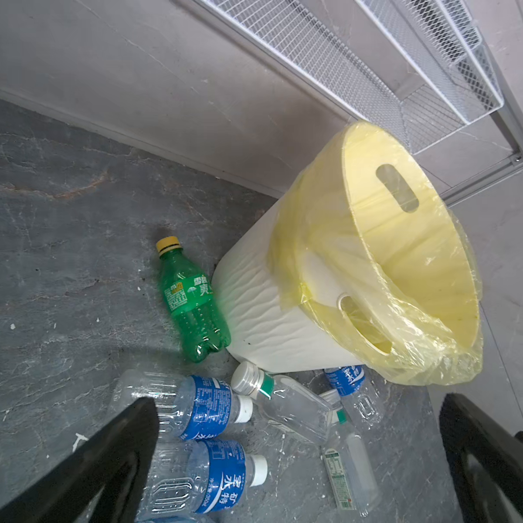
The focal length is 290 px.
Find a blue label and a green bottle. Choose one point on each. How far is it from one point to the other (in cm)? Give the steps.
Blue label: pixel (212, 402), depth ≈ 34.1 cm
Green bottle: pixel (186, 291), depth ≈ 37.5 cm
Difference across the image ≈ 12.4 cm
Depth difference = 37.5 − 34.1 = 3.4 cm
Total distance = √(difference across the image² + depth difference²) = √(12.4² + 3.4²) = 12.9 cm
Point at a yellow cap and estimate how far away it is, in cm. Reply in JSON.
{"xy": [166, 244], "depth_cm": 40.0}
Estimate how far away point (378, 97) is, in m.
0.454
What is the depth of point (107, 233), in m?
0.392
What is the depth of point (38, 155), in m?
0.371
